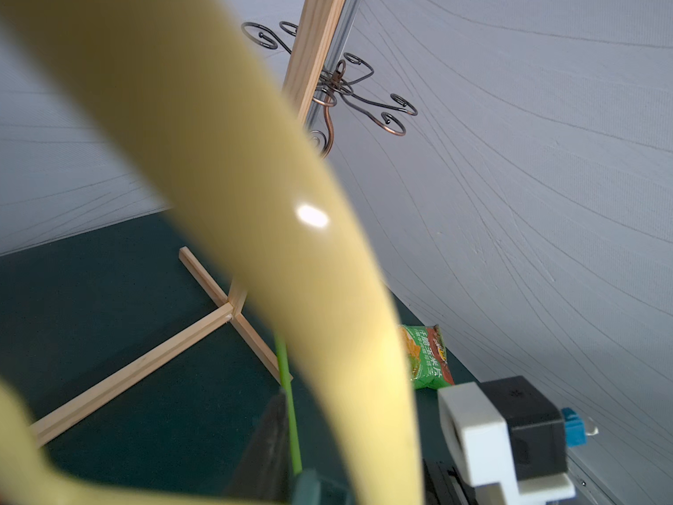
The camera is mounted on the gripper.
What is the distance between the camera and the spot at 119,367 (centimetres)?
Answer: About 37.0 centimetres.
Can you measure the spot at 658,104 to the spot at 76,175 (centimetres)?
Answer: About 77.7 centimetres.
The spot at 608,215 is how far from the camera (centimetres)?
Answer: About 44.9 centimetres.
From the viewpoint of this shot, is the spot at 399,50 under 100 centimetres away?
Answer: Yes.
The spot at 608,215 from the spot at 145,232, distance (centimetres)?
Answer: About 72.6 centimetres.
Distance between the spot at 119,367 and the spot at 399,50 please
(in centimetres)
Answer: About 63.9 centimetres.
In this image, which is closer: the spot at 145,232 or the spot at 76,175?
Answer: The spot at 76,175.
